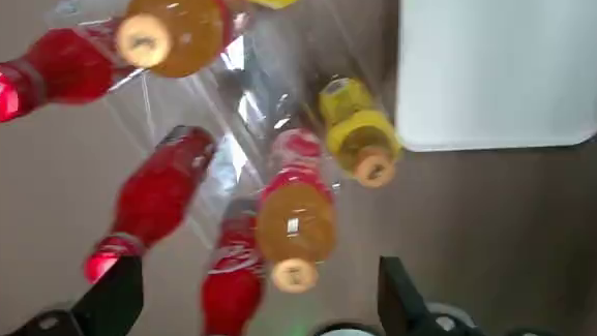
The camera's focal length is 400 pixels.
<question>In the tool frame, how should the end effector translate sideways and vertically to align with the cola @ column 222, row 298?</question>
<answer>4.0 centimetres to the left / 9.1 centimetres down</answer>
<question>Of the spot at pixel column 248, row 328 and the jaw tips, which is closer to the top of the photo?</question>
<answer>the jaw tips</answer>
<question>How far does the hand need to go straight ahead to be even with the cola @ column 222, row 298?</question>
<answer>13.3 centimetres</answer>
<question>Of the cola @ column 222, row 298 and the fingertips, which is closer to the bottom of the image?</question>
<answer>the cola @ column 222, row 298</answer>
